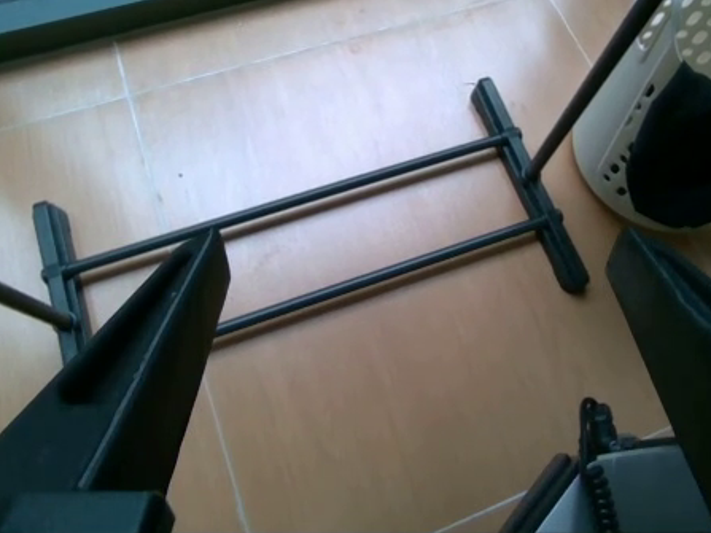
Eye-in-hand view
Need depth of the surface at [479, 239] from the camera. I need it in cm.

87 cm

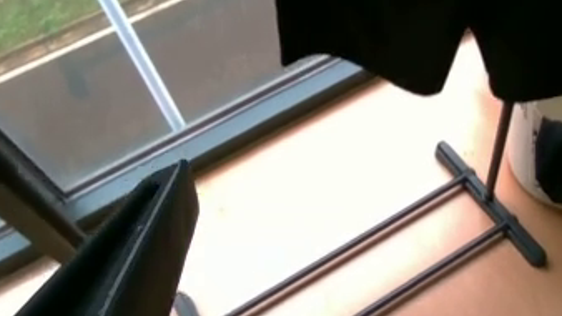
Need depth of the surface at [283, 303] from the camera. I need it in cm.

124 cm

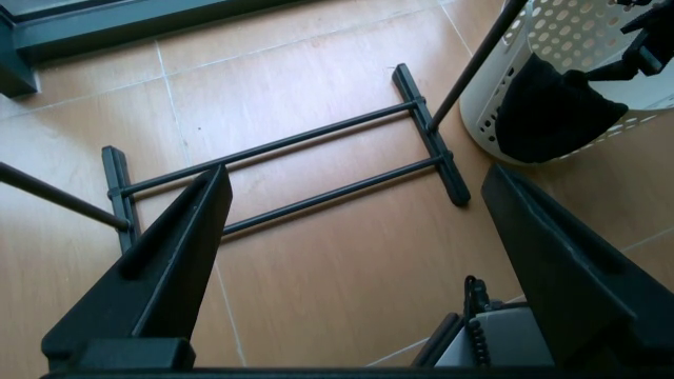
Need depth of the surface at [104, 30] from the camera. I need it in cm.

94 cm

